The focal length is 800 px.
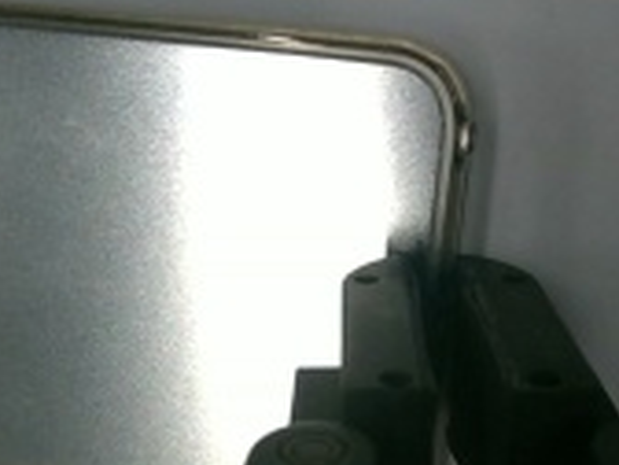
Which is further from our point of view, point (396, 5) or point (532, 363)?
point (396, 5)

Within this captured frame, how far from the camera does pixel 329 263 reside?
0.351ft

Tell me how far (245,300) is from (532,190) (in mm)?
43

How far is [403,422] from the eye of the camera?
70 millimetres

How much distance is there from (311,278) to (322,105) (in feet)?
0.08

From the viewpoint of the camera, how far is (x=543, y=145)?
0.10 metres

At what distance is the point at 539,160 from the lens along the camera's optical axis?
3.99 inches

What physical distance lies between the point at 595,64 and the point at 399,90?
0.03 m

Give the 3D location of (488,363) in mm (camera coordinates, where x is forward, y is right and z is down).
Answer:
(77, 18, 13)

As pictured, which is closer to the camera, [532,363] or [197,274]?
[532,363]

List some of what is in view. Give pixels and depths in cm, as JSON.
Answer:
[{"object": "silver case", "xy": [49, 252], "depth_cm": 12.5}]

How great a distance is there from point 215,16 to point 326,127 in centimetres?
2.1

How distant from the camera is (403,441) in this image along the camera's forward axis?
0.07 meters

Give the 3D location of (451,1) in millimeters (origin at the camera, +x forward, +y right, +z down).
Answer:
(101, 18, -29)

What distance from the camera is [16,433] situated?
13.4 cm

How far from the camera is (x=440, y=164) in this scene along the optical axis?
0.345 ft

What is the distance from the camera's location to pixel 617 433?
0.210 ft

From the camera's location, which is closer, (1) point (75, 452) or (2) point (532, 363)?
(2) point (532, 363)
